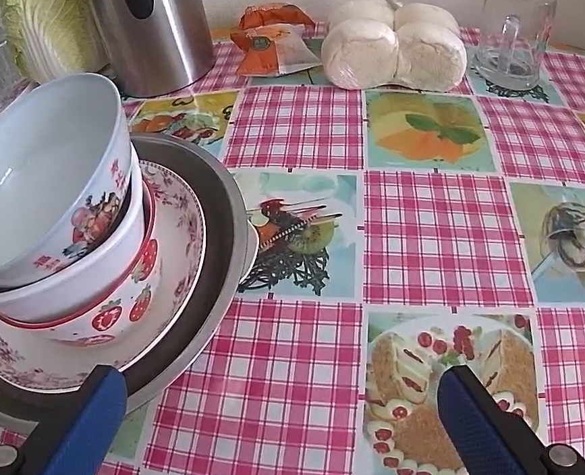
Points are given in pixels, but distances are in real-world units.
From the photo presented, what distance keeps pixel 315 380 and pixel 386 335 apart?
0.053 meters

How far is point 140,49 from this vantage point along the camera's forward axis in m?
0.402

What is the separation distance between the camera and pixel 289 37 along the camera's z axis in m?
0.415

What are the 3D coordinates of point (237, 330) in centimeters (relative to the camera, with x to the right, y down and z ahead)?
(-3.6, 6.0, 26.4)

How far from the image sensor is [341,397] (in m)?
0.232

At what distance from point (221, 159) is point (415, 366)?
24.0 cm

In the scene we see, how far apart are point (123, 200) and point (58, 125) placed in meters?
0.072

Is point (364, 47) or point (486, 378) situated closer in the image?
point (486, 378)

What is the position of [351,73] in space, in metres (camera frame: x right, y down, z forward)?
(0.059, -0.164, 0.389)

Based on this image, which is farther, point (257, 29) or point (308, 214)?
point (257, 29)

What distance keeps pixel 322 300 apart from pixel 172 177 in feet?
0.434

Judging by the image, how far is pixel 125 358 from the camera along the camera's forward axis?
21.0cm

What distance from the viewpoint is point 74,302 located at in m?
0.164

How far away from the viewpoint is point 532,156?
331 mm

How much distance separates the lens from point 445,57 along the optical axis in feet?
1.172

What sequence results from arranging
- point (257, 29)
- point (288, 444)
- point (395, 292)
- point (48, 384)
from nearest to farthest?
point (48, 384), point (288, 444), point (395, 292), point (257, 29)

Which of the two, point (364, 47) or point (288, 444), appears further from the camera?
point (364, 47)

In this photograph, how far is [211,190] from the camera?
264 millimetres

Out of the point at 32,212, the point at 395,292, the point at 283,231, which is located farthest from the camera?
the point at 283,231

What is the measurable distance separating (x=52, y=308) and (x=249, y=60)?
33.8 centimetres

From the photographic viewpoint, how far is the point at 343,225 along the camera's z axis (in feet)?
1.005

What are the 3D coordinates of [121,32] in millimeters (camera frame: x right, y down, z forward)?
(-184, -226, 385)

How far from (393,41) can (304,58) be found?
0.328ft
